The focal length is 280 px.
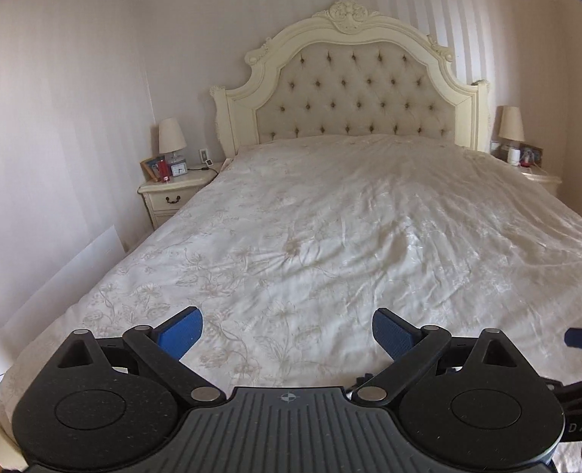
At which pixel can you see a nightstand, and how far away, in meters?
[170,194], 1.741 meters

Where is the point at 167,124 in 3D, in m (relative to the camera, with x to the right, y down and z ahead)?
(-0.852, -0.788, 1.724)

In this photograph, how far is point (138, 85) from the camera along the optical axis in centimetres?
159.6

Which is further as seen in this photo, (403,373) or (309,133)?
(309,133)

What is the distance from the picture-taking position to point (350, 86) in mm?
1542

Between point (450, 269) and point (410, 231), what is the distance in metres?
0.198

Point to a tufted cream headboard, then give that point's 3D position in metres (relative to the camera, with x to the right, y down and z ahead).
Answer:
[355,92], at (0.400, -0.896, 1.555)

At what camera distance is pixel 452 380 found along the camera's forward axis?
5.9 centimetres

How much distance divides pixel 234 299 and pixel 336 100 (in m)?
1.460

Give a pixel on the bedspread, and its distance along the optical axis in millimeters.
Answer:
(348, 239), 779 millimeters

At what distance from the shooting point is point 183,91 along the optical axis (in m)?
1.722

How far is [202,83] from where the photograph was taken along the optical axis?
1.684 meters

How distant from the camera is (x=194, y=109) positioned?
1.784 meters

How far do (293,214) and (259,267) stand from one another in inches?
12.39

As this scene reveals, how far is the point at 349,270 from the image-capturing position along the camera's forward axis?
0.655 m

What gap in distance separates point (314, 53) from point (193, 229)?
4.353ft

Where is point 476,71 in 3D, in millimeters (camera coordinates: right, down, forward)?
(1259, -1136, 1362)

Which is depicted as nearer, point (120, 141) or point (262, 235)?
point (262, 235)

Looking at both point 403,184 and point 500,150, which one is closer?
point 403,184

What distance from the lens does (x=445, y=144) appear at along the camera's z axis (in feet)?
4.738
